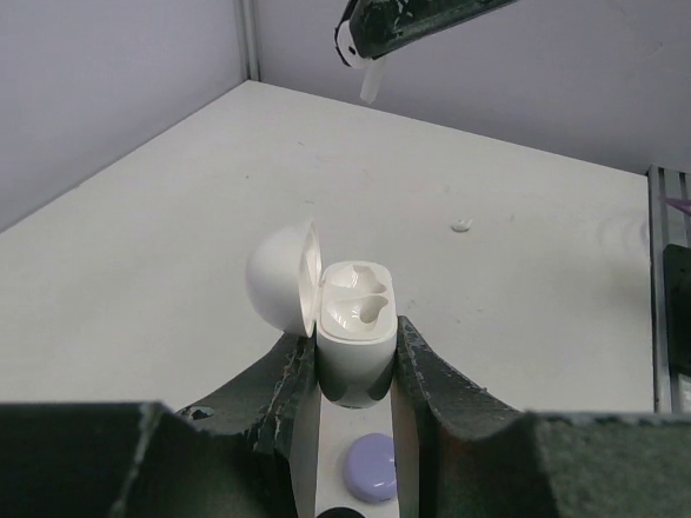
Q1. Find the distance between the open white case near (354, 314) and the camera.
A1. 12 centimeters

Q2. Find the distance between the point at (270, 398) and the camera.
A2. 8 centimeters

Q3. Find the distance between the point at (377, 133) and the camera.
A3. 74 centimeters

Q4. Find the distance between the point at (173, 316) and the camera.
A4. 46 centimeters

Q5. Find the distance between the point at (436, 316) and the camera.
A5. 47 centimeters

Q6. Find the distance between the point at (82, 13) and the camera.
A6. 58 centimeters

